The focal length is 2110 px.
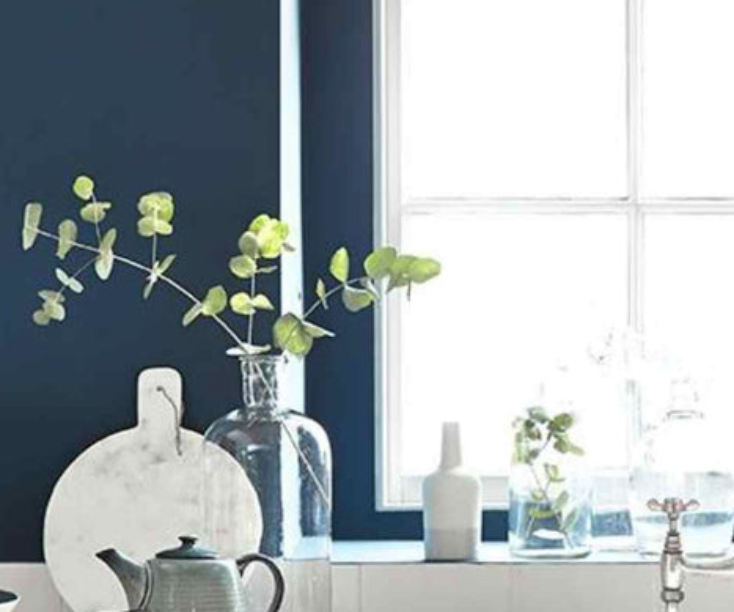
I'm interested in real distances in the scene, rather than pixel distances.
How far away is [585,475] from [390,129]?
2.39 ft

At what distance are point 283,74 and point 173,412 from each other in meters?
0.56

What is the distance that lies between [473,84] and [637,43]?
29cm

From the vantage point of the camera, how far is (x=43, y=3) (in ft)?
10.8

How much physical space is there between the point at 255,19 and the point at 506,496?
3.04ft

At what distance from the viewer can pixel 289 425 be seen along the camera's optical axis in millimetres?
3081

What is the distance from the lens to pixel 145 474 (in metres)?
3.17

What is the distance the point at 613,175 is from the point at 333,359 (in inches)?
22.9

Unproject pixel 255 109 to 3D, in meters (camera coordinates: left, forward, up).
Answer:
(0.17, 3.29, 0.31)

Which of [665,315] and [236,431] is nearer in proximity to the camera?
[236,431]

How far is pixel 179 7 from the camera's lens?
330 centimetres

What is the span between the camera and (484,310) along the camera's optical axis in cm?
366

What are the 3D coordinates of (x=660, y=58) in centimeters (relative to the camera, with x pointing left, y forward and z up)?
(-51, 367, 43)

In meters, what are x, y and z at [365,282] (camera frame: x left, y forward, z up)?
(0.00, 3.36, 0.04)

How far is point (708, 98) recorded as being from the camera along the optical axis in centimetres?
367

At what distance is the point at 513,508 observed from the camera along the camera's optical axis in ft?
11.0

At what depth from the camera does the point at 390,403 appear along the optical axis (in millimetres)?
3634

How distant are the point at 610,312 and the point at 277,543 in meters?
0.87

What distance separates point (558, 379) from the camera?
3.60m

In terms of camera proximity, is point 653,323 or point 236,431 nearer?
point 236,431
